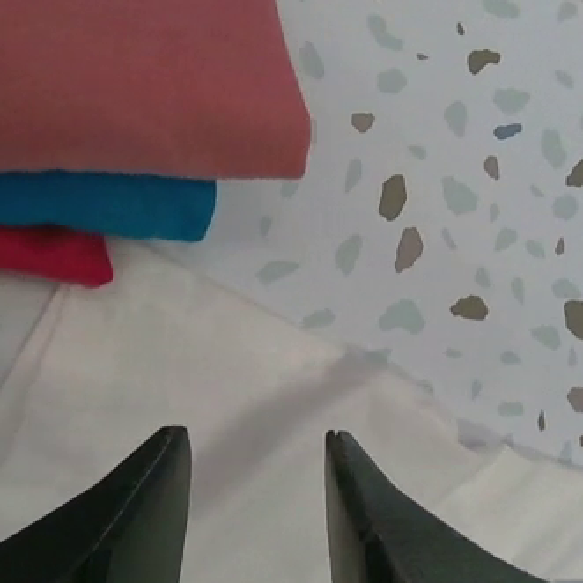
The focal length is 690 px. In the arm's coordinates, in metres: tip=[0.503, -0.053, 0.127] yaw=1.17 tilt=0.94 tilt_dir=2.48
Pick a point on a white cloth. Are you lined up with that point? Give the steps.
White cloth: pixel (147, 351)
Going straight down, the gripper lands at: (163, 409)
Gap right in the image ≈ -0.007 m
Gap up in the image ≈ 0.022 m
Image right, in the arm's axes = (cos(yaw), sin(yaw)) = (cos(1.17), sin(1.17)) = (0.390, 0.921)
Image up, in the arm's axes = (-sin(yaw), cos(yaw)) = (-0.921, 0.390)
Move = gap right × image right + gap up × image up = -0.007 × (0.390, 0.921) + 0.022 × (-0.921, 0.390) = (-0.023, 0.002) m
Goal = tip + move = (0.503, -0.053) + (-0.023, 0.002) = (0.480, -0.051) m
Distance to move = √((-0.023)² + 0.002²) = 0.023 m
Lined up (within 0.02 m)? 0.023 ≥ 0.02, so no
